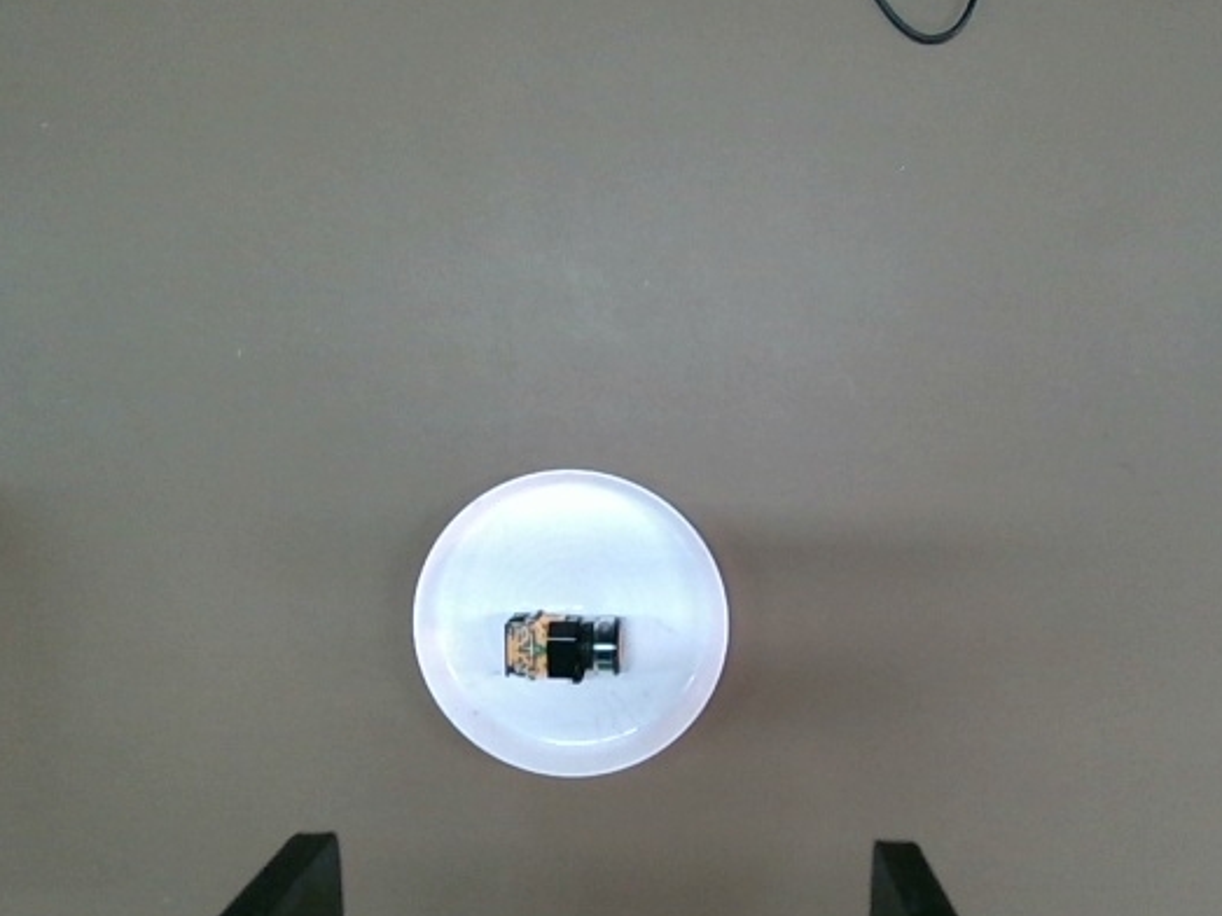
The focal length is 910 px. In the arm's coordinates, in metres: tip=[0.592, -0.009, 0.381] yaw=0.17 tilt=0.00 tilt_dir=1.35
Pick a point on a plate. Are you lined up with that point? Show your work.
Plate: pixel (582, 543)
Going straight down, the gripper lands at: (648, 564)
Offset right in the picture ≈ -0.038 m
Offset up in the picture ≈ 0.014 m
Picture right, in the arm's axes = (cos(yaw), sin(yaw)) = (cos(0.17), sin(0.17)) = (0.986, 0.169)
Picture up, in the arm's axes = (-sin(yaw), cos(yaw)) = (-0.169, 0.986)
Move = offset right × picture right + offset up × picture up = -0.038 × (0.986, 0.169) + 0.014 × (-0.169, 0.986) = (-0.040, 0.007) m
New position = tip + move = (0.592, -0.009) + (-0.040, 0.007) = (0.552, -0.002) m
Distance to move = √((-0.040)² + 0.007²) = 0.041 m
Lined up (within 0.02 m)? 0.041 ≥ 0.02, so no
